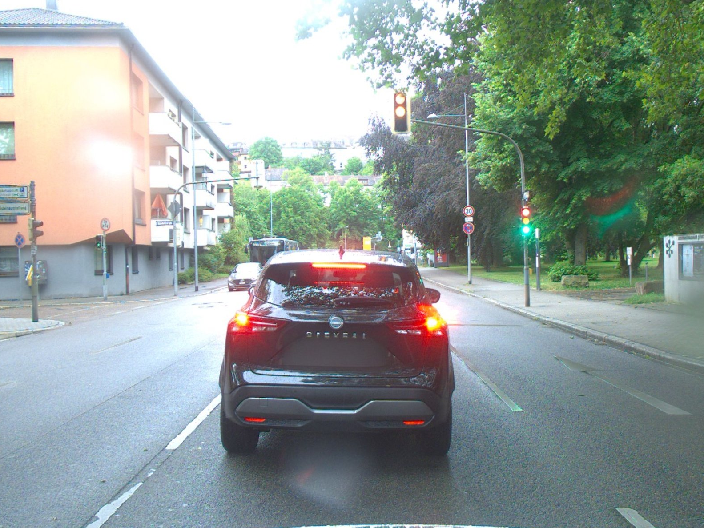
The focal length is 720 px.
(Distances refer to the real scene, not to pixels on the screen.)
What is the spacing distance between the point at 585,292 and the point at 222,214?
43.5 m

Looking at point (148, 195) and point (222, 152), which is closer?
point (148, 195)

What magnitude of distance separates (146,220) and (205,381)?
99.9 feet

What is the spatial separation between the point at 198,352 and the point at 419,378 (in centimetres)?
798

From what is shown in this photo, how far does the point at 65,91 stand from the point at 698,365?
101 feet

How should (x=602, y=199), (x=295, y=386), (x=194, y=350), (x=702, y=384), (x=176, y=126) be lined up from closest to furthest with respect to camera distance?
(x=295, y=386)
(x=702, y=384)
(x=194, y=350)
(x=602, y=199)
(x=176, y=126)

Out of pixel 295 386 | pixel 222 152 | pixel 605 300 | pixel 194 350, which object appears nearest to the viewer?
pixel 295 386

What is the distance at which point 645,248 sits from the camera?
119 feet

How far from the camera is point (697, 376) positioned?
388 inches

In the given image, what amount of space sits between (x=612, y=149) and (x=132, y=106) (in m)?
22.9

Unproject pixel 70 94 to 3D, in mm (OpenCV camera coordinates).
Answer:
(-13006, -7452, 33492)

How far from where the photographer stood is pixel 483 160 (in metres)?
34.2

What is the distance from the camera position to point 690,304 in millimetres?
18883

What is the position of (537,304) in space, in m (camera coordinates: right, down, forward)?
(6.01, 1.26, 23.08)

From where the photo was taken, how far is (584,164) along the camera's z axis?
1225 inches

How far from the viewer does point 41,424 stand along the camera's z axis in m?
7.04

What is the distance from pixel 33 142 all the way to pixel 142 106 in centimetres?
647

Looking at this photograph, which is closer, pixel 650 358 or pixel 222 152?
pixel 650 358

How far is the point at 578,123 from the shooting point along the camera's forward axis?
1263 inches

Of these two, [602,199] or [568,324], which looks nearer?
[568,324]

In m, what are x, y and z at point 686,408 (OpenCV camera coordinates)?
(3.57, 1.47, 7.58)

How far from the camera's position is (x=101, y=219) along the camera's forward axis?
110 feet

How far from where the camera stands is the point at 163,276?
43769mm
